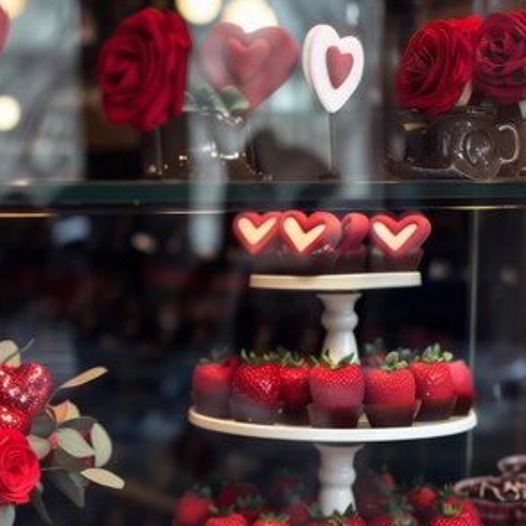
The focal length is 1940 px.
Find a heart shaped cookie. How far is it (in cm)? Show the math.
Position in the image: (248, 60)
Opposite edges: (200, 54), (295, 65)
Apparent size = sqrt((295 - 200)**2 + (65 - 54)**2) = 96 px
Physical size ~ 7.7 cm
Distance from the camera = focal length * physical size / apparent size = 1940 * 7.7 / 96 = 155.6 cm
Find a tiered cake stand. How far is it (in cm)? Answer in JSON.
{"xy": [333, 476], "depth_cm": 181.3}
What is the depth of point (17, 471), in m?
1.510
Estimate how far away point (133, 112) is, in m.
1.526
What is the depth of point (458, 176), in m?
1.631
